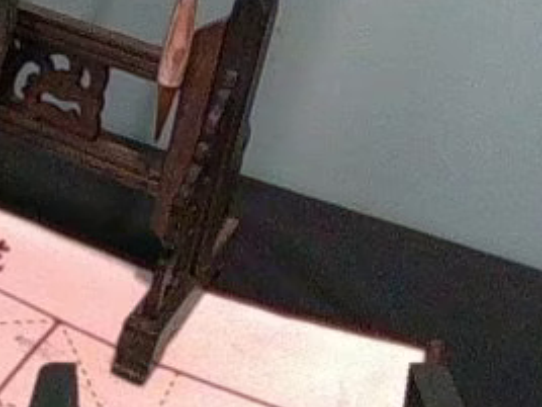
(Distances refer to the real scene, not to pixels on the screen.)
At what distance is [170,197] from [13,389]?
0.288ft

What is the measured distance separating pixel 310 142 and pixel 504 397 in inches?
6.50

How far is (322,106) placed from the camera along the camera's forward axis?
0.42 meters

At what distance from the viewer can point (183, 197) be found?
27.8 centimetres

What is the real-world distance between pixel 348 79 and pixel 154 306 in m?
0.18

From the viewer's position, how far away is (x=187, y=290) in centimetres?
30.9

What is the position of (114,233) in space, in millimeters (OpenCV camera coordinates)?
(-72, 13, 361)

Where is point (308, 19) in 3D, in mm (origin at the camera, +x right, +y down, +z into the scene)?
(19, -95, 407)

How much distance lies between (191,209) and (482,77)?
191mm

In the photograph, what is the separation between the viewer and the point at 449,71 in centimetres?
40.4

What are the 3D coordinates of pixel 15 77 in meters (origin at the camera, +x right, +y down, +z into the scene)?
(-0.102, -0.050, 0.307)

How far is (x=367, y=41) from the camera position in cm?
40.6

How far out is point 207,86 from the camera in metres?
0.28

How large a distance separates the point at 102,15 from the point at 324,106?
0.13m

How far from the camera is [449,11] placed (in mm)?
392

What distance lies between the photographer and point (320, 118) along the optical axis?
1.399 ft

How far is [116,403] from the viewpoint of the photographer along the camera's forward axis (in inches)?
10.95
